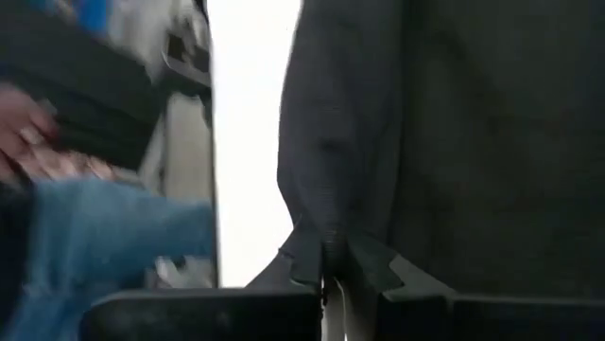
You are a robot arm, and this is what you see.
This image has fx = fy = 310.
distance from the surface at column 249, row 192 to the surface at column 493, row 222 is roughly 13.8 cm
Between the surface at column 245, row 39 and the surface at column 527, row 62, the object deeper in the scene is the surface at column 245, row 39.
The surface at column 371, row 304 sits 6.7 cm from the camera.
